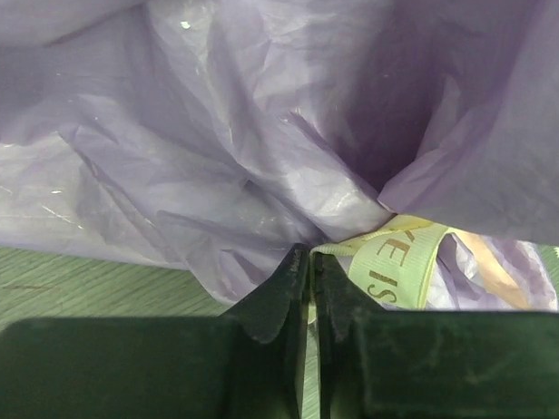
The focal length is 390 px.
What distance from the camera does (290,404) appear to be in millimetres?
66

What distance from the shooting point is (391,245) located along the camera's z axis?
136 millimetres

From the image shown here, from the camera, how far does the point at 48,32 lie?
0.154 m

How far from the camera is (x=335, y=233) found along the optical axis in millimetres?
143

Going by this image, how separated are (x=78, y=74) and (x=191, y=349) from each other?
162 mm

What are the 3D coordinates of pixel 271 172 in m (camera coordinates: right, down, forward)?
(-0.002, -0.013, 0.143)

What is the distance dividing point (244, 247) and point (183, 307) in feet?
0.149

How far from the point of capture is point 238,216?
6.51 inches

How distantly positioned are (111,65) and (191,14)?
0.044 meters

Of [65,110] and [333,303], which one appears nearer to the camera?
[333,303]

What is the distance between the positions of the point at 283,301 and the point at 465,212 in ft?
0.247

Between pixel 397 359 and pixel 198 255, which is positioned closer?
pixel 397 359

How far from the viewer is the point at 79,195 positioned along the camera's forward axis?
0.576 feet

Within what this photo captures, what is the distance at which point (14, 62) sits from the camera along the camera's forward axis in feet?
0.516

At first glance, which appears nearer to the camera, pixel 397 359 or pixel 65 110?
pixel 397 359

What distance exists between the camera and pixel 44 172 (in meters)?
0.174

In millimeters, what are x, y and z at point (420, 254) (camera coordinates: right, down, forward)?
(50, 16, 134)

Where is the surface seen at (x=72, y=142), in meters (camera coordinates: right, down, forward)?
(-0.083, -0.027, 0.166)

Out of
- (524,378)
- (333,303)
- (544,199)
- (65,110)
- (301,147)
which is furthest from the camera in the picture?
(65,110)

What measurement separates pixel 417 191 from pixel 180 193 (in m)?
0.096

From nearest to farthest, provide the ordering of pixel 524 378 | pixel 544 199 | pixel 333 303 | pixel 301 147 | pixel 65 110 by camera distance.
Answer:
pixel 524 378 < pixel 333 303 < pixel 544 199 < pixel 301 147 < pixel 65 110

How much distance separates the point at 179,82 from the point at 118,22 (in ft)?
0.127

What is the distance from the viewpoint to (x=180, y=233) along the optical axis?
171 millimetres
